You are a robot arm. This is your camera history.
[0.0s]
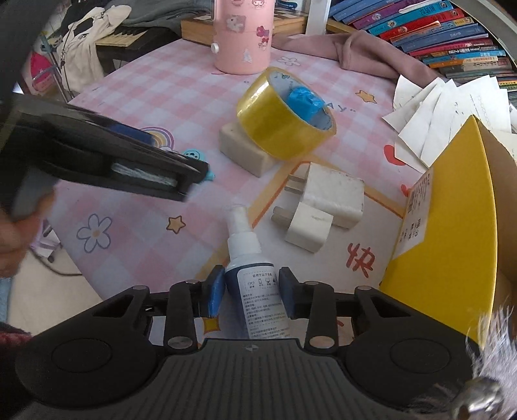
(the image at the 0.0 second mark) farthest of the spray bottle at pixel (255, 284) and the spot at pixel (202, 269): spot at pixel (202, 269)
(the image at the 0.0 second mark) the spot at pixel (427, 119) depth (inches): 10.7
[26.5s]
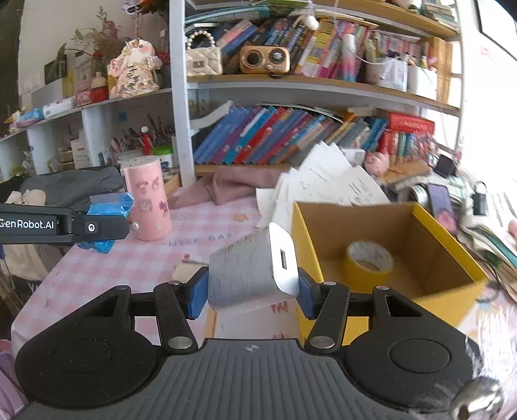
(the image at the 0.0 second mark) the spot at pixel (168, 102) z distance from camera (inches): 10.7
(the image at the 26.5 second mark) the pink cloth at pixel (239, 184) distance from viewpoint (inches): 26.0
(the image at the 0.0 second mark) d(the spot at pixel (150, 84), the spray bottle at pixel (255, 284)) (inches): 12.8
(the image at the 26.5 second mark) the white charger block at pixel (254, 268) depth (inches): 4.5
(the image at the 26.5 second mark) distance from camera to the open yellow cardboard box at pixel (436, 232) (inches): 12.0
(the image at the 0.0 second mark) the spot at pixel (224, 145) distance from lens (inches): 8.7
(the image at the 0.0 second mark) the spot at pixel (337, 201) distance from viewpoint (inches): 7.0
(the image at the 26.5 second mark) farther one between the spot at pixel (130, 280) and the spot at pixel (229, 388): spot at pixel (130, 280)
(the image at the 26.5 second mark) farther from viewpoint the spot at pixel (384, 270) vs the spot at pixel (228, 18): spot at pixel (228, 18)
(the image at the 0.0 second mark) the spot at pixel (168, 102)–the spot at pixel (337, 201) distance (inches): 9.3
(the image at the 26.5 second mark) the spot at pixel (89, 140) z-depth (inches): 29.2
